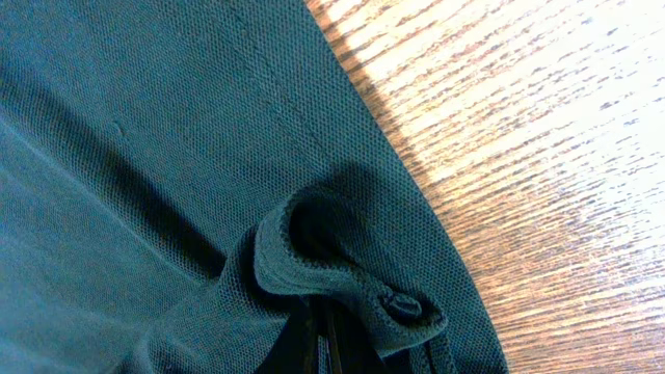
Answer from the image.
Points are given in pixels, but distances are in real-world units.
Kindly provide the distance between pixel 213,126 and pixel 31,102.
~60 mm.
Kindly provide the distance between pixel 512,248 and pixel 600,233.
~18 mm.
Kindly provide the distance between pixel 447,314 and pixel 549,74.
~61 mm.
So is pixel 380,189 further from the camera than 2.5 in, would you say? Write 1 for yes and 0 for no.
1
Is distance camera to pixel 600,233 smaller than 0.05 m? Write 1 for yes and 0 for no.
0
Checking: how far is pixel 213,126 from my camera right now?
~90 mm.
